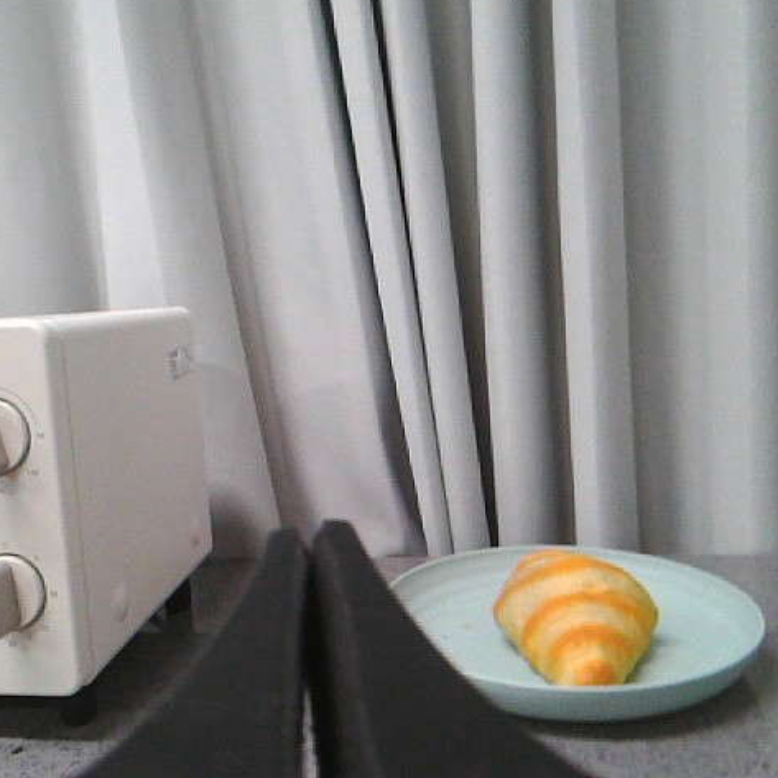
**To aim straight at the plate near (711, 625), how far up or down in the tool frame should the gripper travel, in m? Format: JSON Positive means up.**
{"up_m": -0.224}

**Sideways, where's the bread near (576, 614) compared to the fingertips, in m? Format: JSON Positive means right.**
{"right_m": 0.137}

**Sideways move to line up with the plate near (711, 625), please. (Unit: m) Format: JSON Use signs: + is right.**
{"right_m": 0.225}

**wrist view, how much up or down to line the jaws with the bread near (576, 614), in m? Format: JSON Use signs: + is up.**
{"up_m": -0.193}

